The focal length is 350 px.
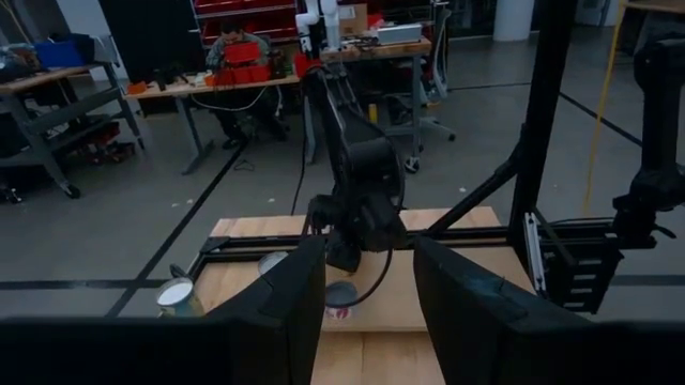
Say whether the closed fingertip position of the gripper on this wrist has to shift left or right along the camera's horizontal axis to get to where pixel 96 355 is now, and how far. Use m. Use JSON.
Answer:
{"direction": "left", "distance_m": 0.036}

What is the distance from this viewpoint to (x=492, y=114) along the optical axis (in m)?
3.729

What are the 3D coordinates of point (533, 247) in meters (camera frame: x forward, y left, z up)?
(0.694, -0.381, -0.104)

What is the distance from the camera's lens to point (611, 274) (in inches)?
30.01

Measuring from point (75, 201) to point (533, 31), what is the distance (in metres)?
6.483

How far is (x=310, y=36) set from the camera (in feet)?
8.065

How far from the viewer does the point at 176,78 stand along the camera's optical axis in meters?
3.163

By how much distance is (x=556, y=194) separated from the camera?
2.430m

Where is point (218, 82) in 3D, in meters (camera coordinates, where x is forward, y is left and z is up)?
(2.937, 1.071, 0.962)

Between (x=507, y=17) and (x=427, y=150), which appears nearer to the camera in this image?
(x=427, y=150)

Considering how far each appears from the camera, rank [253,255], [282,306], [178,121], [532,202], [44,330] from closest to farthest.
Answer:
[44,330] < [282,306] < [532,202] < [253,255] < [178,121]

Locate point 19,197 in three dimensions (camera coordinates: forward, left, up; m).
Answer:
(3.210, 3.041, -0.014)

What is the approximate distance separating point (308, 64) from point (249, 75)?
515 millimetres

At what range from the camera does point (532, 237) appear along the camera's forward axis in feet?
2.294

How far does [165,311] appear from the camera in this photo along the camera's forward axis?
627 millimetres

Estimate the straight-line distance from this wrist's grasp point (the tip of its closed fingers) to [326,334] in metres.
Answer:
0.581

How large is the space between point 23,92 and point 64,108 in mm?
294

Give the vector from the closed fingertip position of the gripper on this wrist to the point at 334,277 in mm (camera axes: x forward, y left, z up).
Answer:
(585, 31, -145)

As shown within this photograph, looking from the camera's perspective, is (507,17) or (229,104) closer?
(229,104)

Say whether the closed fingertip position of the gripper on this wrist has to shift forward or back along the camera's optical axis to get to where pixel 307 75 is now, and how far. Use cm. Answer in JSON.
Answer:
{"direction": "forward", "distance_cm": 52.0}

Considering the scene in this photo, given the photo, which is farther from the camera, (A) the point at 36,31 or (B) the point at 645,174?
(A) the point at 36,31

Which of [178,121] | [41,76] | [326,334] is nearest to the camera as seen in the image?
[326,334]

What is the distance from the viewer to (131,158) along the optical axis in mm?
3785

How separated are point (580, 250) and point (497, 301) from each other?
84.6 cm

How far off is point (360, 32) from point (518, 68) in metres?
3.105

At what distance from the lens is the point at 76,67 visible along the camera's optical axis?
10.648ft

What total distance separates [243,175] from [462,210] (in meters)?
2.713
